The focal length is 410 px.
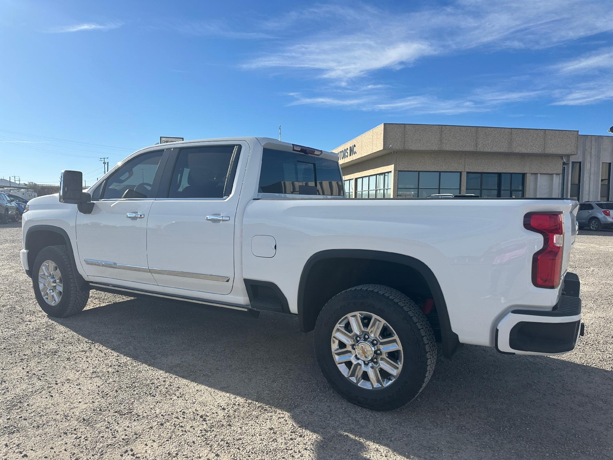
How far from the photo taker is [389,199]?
283cm

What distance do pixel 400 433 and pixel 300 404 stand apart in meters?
0.74

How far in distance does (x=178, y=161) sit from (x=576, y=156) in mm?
39068

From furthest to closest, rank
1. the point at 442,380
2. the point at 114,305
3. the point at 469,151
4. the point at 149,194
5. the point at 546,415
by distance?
the point at 469,151 → the point at 114,305 → the point at 149,194 → the point at 442,380 → the point at 546,415

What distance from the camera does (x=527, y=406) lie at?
118 inches

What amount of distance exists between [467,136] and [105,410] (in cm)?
2681

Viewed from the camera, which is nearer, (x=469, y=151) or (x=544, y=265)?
(x=544, y=265)

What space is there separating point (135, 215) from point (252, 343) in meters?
1.74

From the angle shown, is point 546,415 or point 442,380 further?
point 442,380

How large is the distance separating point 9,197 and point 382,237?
89.1ft

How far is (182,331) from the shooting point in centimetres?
452

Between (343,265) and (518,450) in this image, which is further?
(343,265)

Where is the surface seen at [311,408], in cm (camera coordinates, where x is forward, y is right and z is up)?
(293, 4, -128)

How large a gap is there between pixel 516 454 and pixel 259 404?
1.68m

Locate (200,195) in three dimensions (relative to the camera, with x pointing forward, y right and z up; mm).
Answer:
(3785, -985, 325)

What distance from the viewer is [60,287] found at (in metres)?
4.85

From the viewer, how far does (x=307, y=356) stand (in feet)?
12.7

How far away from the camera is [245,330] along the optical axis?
4562 millimetres

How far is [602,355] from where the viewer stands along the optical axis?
12.9 ft

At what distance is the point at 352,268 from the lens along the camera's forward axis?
326 cm

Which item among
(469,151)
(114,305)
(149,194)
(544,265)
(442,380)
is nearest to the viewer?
(544,265)

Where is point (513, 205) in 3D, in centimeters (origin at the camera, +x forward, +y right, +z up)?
(237, 121, 14)

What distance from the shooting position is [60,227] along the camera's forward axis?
4.73 meters
